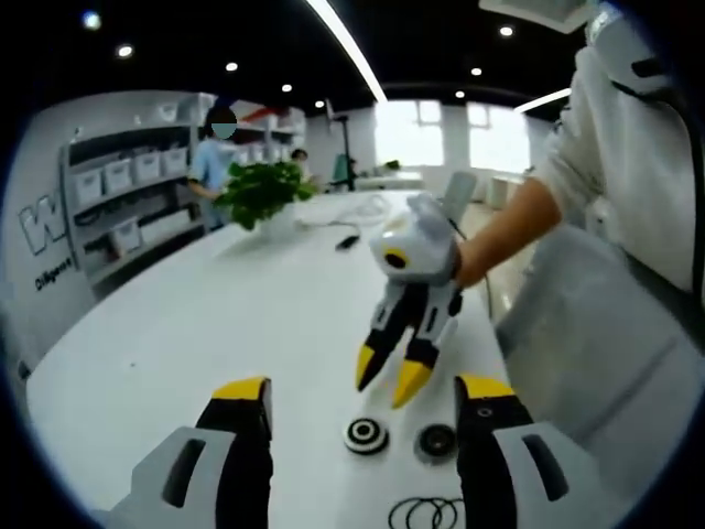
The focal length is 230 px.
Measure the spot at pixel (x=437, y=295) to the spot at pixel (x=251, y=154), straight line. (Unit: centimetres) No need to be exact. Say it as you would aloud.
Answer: Three hundred fifty-six centimetres.
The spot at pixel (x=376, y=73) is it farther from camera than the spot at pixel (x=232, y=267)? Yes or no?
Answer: Yes.
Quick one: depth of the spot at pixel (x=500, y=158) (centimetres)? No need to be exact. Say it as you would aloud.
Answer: Four hundred three centimetres.
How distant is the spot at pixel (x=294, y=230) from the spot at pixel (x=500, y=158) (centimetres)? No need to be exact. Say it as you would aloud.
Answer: Five hundred eighteen centimetres.
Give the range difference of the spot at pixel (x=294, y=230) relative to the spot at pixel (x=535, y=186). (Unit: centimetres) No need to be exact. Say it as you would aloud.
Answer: Sixty centimetres.
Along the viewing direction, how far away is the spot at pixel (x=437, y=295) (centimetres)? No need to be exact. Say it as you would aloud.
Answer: Twenty-two centimetres.
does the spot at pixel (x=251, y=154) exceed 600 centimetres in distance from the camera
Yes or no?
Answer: No.
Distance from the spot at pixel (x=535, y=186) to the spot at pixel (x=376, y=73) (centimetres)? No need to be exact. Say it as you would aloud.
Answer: Four hundred sixty-nine centimetres.
